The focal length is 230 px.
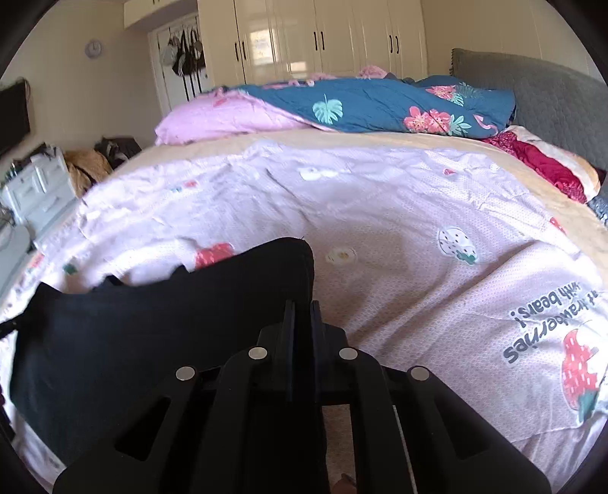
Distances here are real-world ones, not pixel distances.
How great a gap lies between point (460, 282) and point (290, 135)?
71.6 centimetres

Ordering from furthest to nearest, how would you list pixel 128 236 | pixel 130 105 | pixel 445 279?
pixel 130 105 → pixel 128 236 → pixel 445 279

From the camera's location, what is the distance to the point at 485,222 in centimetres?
26.4

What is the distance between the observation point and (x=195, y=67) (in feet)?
6.77

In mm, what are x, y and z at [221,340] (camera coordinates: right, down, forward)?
(-57, 64, 150)

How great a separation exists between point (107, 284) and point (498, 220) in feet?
1.83

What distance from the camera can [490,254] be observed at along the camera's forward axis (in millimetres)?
217

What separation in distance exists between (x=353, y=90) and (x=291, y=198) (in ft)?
2.01

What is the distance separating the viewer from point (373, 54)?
1.70 m

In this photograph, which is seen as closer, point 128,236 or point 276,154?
point 128,236

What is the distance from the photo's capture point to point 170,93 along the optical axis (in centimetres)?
229.1

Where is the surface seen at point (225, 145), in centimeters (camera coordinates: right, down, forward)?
(-27.5, -37.2, 74.2)

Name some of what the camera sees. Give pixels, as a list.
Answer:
- red bedding [540, 167]

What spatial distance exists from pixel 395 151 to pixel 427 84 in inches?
38.43

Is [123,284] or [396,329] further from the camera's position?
[123,284]

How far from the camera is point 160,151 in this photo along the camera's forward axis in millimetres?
937

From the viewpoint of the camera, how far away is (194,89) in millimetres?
2338

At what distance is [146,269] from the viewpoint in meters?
0.26
